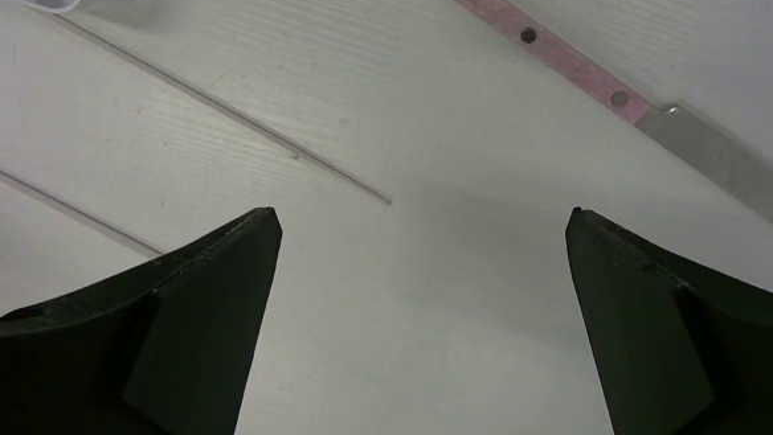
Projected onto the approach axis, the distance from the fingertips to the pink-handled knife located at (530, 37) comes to 94 millimetres.
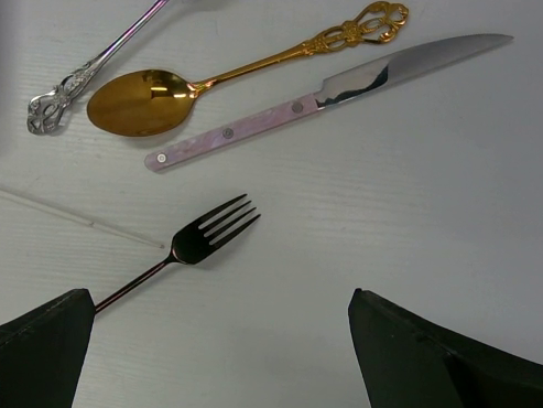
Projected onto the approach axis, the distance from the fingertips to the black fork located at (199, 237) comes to 96 millimetres.
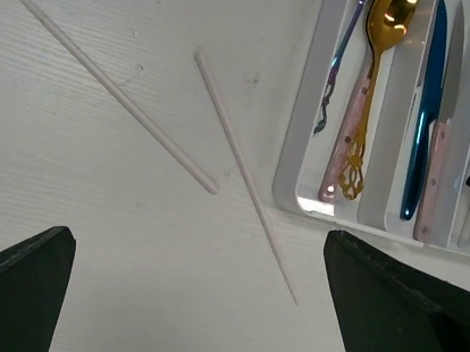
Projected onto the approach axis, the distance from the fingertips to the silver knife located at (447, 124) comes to 237 millimetres.
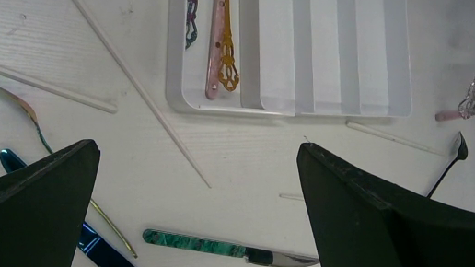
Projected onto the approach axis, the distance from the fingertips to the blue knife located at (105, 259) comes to 17 millimetres.
